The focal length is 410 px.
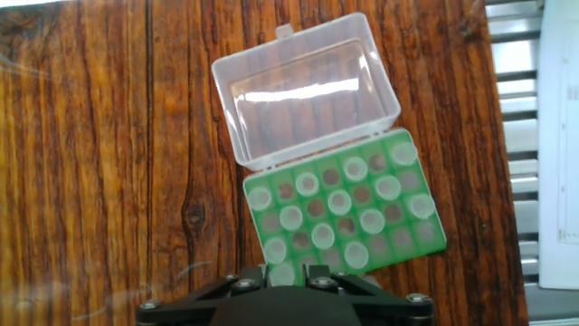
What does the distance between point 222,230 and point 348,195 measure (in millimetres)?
191

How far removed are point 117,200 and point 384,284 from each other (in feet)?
0.948

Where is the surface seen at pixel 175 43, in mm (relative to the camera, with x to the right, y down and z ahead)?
(-125, -124, 437)

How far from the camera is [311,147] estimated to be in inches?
11.95

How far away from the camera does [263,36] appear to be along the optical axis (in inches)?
16.92

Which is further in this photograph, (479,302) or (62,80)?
(62,80)

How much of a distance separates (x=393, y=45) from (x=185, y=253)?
303mm

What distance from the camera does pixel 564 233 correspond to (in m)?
0.400

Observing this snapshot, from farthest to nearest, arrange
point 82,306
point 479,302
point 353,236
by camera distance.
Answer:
point 82,306 > point 479,302 > point 353,236

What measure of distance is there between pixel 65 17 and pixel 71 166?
0.530ft

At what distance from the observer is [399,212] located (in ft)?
0.910

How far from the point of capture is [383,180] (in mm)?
274

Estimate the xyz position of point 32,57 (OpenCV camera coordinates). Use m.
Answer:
(-0.284, -0.111, 0.447)

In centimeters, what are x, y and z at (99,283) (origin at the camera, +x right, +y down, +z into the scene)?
(-20.2, 13.0, 43.1)

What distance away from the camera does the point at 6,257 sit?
43.7cm

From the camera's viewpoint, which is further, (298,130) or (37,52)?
(37,52)

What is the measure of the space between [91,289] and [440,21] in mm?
455

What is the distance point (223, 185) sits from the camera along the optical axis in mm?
426

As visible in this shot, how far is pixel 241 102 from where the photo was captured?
0.388m

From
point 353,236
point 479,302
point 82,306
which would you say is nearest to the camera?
point 353,236

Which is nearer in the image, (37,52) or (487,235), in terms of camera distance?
(487,235)

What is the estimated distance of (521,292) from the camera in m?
0.402

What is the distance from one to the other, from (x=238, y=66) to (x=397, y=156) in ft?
0.492
